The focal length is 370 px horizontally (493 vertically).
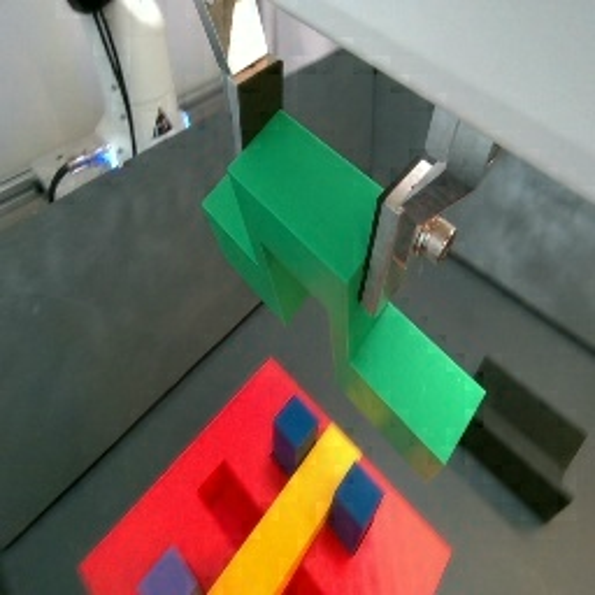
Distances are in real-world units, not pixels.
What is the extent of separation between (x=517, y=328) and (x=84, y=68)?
88.9 cm

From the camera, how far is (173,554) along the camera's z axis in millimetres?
263

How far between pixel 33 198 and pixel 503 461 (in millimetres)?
888

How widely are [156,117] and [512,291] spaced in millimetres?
588

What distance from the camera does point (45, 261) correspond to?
1.253ft

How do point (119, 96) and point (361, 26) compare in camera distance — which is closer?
point (361, 26)

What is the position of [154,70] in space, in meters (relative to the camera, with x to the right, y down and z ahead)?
(-0.198, -0.251, 0.527)

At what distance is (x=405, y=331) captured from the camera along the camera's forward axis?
180 mm

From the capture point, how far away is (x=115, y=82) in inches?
20.40

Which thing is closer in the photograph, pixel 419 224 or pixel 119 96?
pixel 419 224

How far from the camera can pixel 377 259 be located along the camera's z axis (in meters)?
0.12

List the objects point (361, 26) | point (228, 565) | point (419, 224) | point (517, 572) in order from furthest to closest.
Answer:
point (517, 572) → point (228, 565) → point (419, 224) → point (361, 26)

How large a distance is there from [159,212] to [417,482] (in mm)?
389

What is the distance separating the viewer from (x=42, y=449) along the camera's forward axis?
0.38 m

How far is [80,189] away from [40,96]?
46.2 centimetres

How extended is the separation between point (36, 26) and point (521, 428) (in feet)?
3.07

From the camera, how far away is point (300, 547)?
29.4 centimetres

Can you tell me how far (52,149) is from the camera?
767mm

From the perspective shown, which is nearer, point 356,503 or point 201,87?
point 356,503

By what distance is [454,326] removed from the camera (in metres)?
0.53

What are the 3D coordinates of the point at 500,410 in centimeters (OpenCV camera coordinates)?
(26.1, 10.3, 44.8)

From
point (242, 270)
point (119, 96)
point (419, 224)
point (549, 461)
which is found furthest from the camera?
point (119, 96)

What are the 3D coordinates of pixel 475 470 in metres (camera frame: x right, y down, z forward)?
(0.213, 0.148, 0.417)
